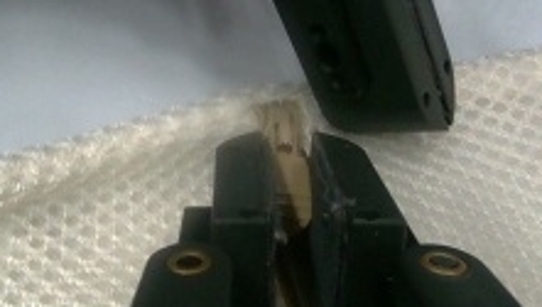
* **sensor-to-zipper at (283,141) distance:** 10 cm
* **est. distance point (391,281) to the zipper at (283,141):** 4 cm
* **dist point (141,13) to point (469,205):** 10 cm
